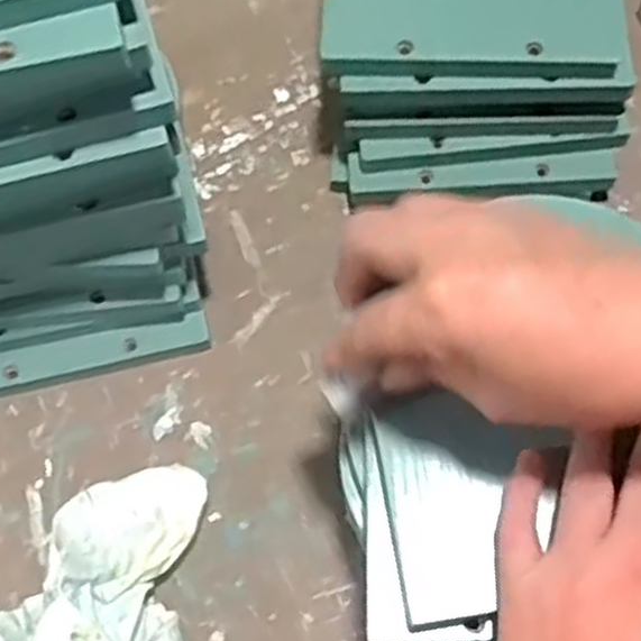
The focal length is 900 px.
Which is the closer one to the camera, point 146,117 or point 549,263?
point 549,263

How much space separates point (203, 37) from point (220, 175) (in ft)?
0.347

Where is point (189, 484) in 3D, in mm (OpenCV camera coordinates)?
(-66, 84, 455)

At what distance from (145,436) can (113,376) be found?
0.040m

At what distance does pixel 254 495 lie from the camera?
467 mm

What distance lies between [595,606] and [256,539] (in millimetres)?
209

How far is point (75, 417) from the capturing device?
1.626 feet

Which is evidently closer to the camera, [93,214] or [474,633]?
[474,633]

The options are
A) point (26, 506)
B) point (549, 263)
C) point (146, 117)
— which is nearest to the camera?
point (549, 263)

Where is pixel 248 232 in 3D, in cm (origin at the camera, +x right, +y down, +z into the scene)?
(-4.1, -4.8, 54.0)

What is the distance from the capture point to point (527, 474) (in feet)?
1.115

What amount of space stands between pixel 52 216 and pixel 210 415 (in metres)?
0.134

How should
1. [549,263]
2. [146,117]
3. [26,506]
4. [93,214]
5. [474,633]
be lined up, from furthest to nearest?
[26,506] > [93,214] > [146,117] > [474,633] > [549,263]

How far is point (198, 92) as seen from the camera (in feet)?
1.931

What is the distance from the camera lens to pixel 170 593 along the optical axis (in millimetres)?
445

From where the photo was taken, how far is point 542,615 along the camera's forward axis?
0.299 m

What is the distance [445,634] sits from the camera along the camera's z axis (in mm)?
330

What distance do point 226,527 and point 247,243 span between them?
0.168m

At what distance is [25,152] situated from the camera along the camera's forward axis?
1.248 ft

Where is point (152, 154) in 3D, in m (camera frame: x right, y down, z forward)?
(-0.069, -0.066, 0.392)

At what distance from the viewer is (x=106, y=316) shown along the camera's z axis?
0.492 meters

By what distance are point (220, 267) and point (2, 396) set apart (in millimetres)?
139
